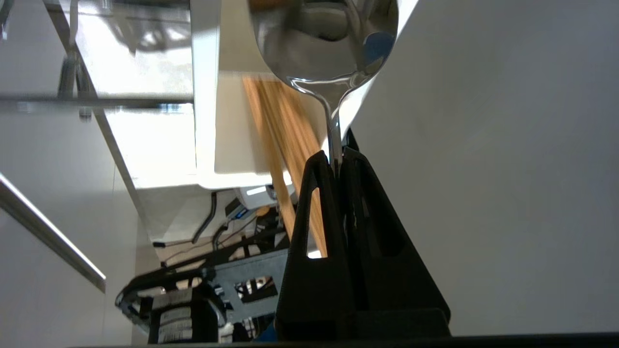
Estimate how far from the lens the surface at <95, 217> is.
Roughly 69.1 cm
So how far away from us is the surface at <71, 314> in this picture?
Roughly 51.4 cm
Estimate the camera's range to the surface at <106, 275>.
Roughly 71.1 cm
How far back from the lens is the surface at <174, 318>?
Roughly 38.6 cm
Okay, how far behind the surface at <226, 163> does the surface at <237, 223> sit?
Roughly 134.1 cm
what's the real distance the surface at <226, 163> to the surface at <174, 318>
Roughly 29.7 cm
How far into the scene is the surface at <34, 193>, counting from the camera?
Roughly 44.2 cm
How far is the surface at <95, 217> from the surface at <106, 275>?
Roughly 13.6 cm
